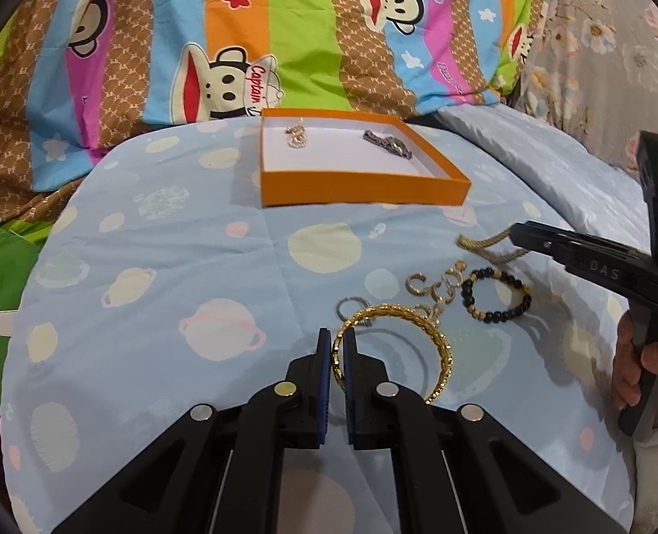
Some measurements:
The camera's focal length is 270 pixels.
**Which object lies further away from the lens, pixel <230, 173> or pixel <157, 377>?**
pixel <230, 173>

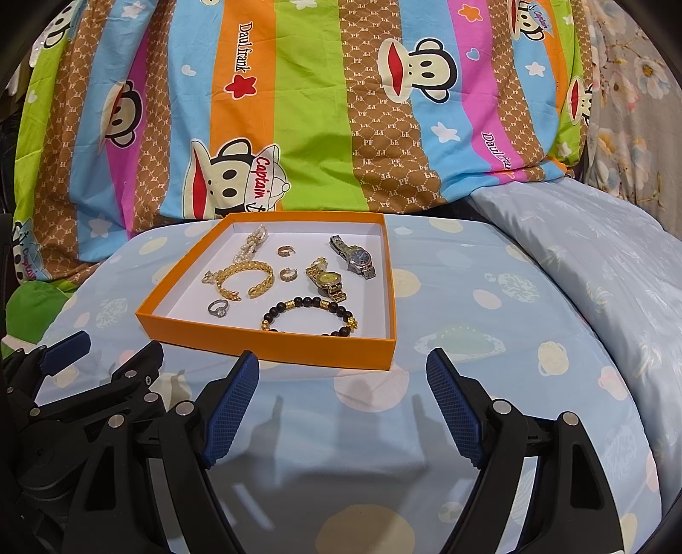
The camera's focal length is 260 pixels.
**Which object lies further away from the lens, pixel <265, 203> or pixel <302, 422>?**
pixel <265, 203>

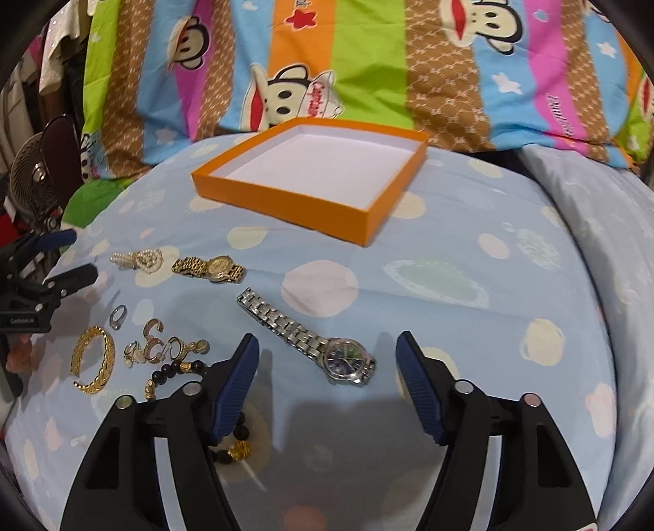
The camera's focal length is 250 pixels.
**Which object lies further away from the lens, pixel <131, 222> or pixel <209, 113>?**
pixel <209, 113>

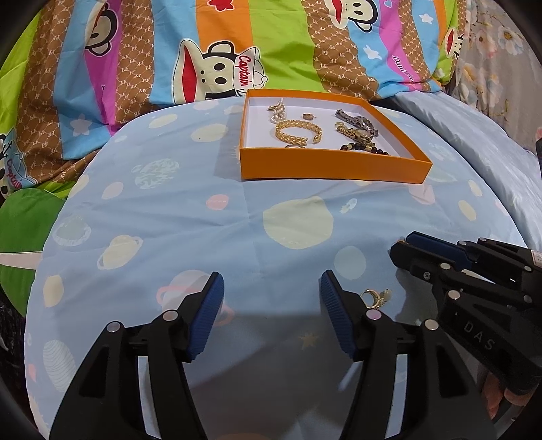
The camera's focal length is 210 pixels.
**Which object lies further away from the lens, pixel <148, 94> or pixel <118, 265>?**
pixel <148, 94>

